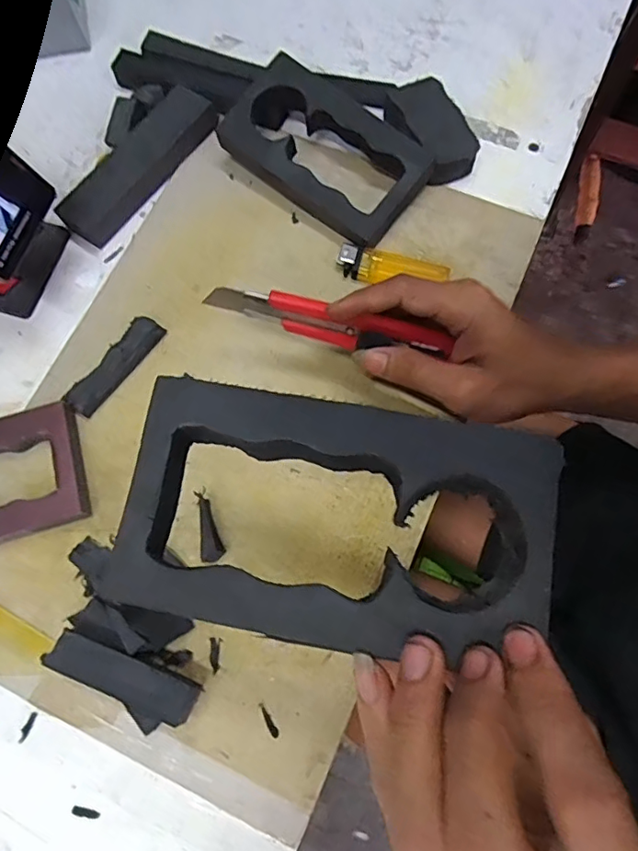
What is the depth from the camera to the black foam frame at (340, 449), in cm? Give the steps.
Edges: (126, 499), (552, 566)
True span across the line of sight ≈ 14.5 cm
Span in pixels = √((552 - 126)² + (566 - 499)²) = 431 px
Focal length ≈ 540 px
Depth = focal length × true span / span in pixels = 540 × 14.5 / 431 = 18.2 cm
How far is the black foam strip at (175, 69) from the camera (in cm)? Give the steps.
Edges: (118, 53), (243, 92)
True span across the line of sight ≈ 10.7 cm
Span in pixels = √((243 - 118)² + (92 - 53)²) = 131 px
Depth = focal length × true span / span in pixels = 540 × 10.7 / 131 = 44.1 cm
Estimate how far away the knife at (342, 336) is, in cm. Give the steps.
Edges: (205, 296), (451, 352)
True span across the line of sight ≈ 15.6 cm
Span in pixels = √((451 - 205)² + (352 - 296)²) = 252 px
Depth = focal length × true span / span in pixels = 540 × 15.6 / 252 = 33.4 cm
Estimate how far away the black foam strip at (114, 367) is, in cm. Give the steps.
Edges: (155, 322), (72, 412)
True span across the line of sight ≈ 8.5 cm
Span in pixels = √((155 - 72)² + (412 - 322)²) = 122 px
Depth = focal length × true span / span in pixels = 540 × 8.5 / 122 = 37.6 cm
